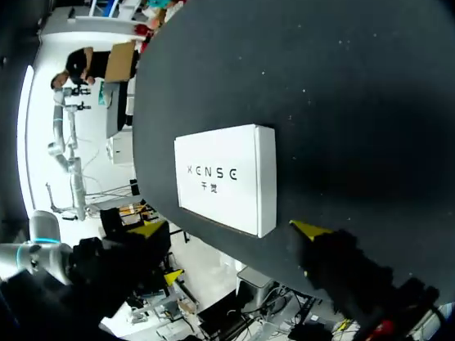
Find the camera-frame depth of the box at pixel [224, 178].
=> 24.5 centimetres.
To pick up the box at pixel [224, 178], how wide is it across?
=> 14.8 centimetres.
